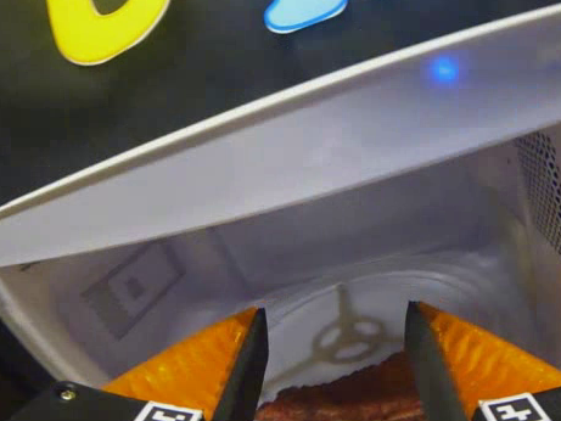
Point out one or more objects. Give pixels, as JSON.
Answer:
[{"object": "glass turntable", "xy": [348, 320]}]

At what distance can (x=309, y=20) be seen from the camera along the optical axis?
0.461 metres

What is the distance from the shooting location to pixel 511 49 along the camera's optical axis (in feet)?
0.245

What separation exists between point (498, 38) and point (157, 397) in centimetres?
13.6

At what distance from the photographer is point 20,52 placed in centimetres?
58.4

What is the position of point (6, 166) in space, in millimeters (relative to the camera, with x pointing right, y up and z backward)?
(-558, 74, -666)

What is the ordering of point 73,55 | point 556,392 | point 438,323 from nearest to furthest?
point 556,392 → point 438,323 → point 73,55

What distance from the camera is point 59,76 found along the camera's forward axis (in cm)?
57.7

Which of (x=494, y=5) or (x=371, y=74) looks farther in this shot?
(x=494, y=5)

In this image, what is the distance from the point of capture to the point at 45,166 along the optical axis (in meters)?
0.640

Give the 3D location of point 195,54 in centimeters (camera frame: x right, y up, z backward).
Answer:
(-12.7, 24.6, -51.3)

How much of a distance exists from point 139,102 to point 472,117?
22.16 inches

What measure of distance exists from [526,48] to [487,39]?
0.41 inches

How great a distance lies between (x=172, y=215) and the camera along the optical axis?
117 millimetres

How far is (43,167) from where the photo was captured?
2.107ft

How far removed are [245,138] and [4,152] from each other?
0.790 meters

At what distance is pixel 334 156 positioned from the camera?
0.319 feet

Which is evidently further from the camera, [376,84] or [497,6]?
[497,6]
